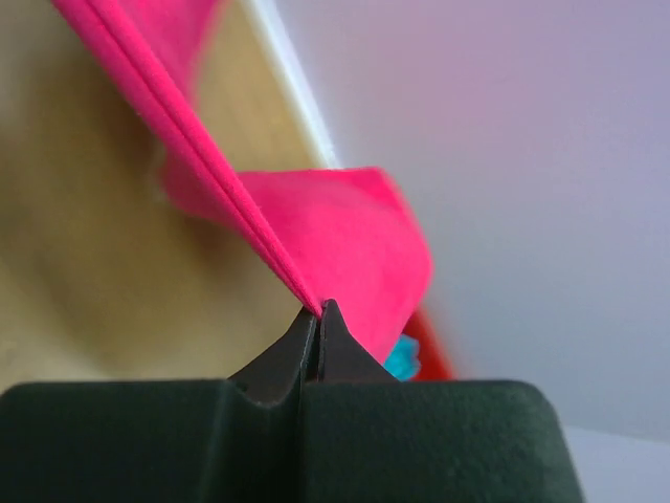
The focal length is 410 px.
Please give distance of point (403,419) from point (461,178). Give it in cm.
60.3
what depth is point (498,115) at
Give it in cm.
52.8
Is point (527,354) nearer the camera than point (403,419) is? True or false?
False.
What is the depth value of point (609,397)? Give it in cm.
58.5
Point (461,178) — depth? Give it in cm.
59.6
